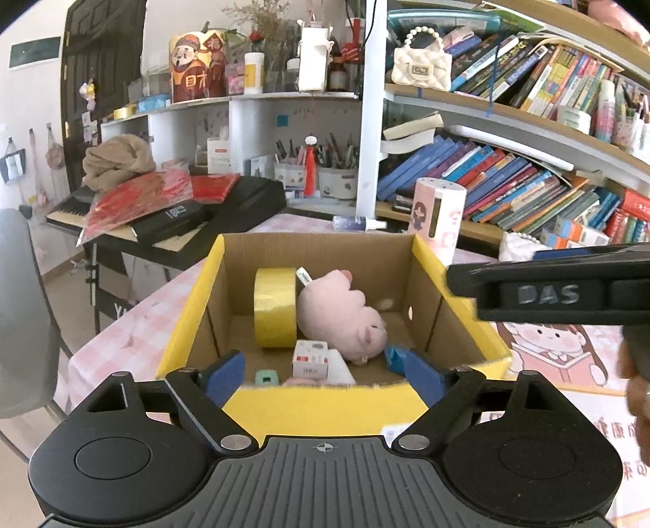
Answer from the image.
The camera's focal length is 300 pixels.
<question>Suppose something hits the yellow tape roll on the side next to the cartoon girl. Does the yellow tape roll move left or right in the image?</question>
<answer>Left</answer>
<question>Is the yellow tape roll the wrong answer to 'which is more to the left in this image, the yellow tape roll or the cartoon girl?'</question>
<answer>No</answer>
<question>Cutting a taut straight cable from the camera to each object, which object, the cartoon girl or the yellow tape roll, gets the longer cable?</question>
<answer>The cartoon girl</answer>
